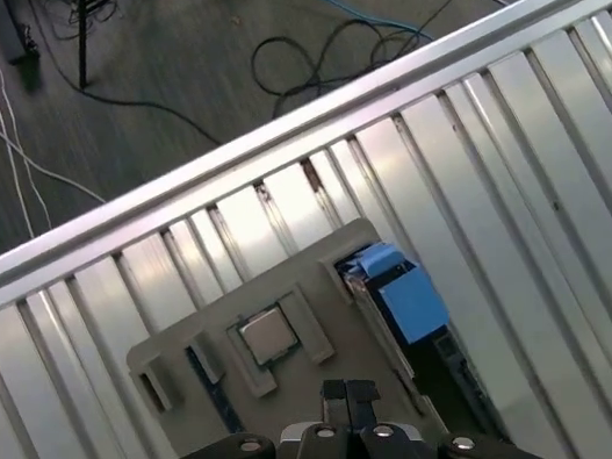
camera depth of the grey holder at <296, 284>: 339mm.
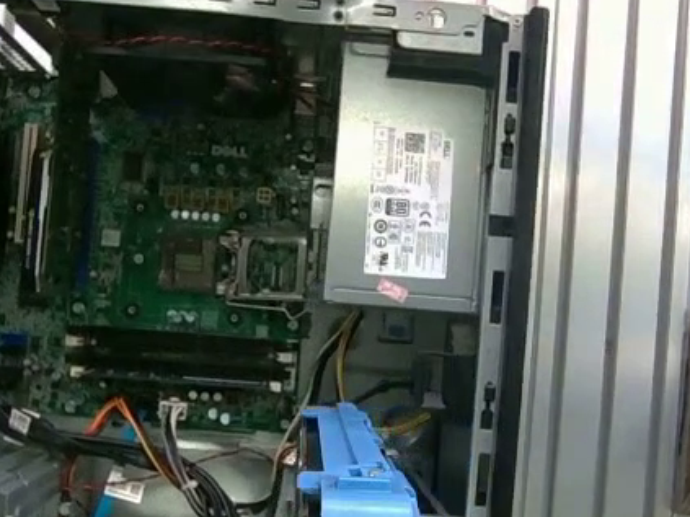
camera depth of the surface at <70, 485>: 394mm.
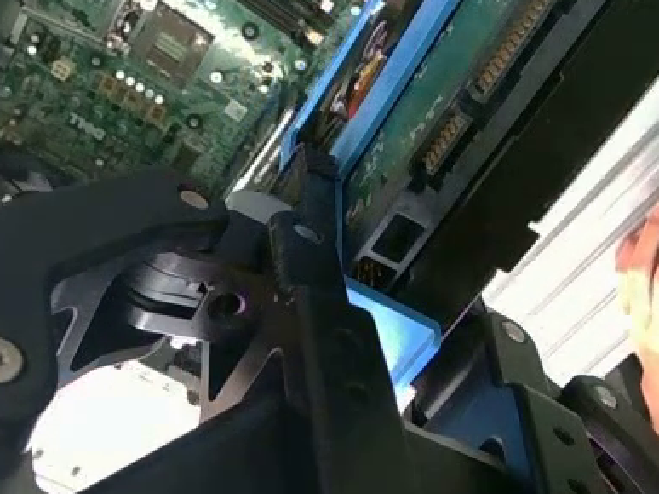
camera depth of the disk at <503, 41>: 112mm.
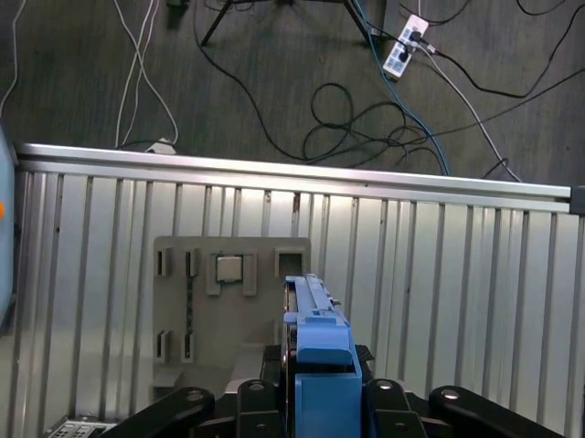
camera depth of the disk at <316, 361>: 121mm.
